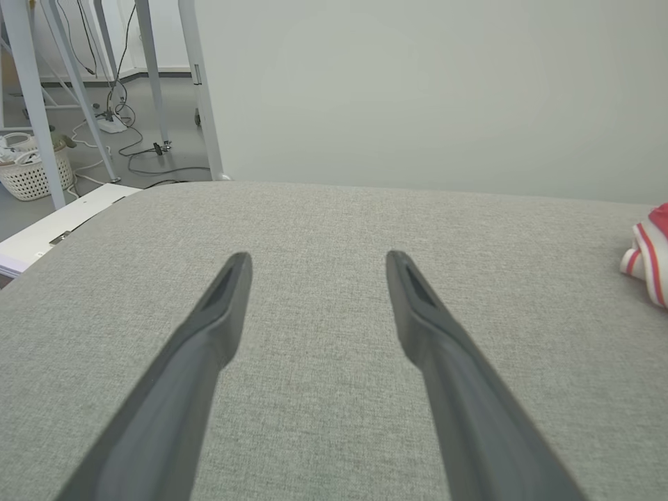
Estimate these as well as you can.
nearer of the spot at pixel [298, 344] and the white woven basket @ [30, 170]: The spot at pixel [298, 344]
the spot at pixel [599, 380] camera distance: 20.2 centimeters
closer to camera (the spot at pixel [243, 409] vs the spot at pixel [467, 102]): The spot at pixel [243, 409]
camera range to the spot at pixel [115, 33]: 216.8 centimeters
